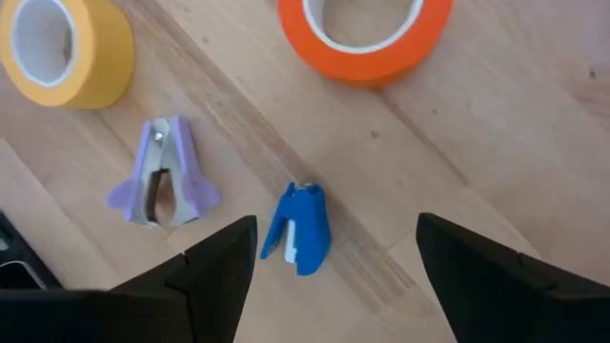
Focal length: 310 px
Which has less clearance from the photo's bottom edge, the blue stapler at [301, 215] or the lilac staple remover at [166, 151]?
The blue stapler
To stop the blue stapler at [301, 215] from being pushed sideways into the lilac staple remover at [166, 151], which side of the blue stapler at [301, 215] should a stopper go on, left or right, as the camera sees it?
Left
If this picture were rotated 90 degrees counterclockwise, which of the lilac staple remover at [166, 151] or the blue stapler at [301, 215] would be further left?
The lilac staple remover
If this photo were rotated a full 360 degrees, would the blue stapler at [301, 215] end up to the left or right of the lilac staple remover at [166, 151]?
Right
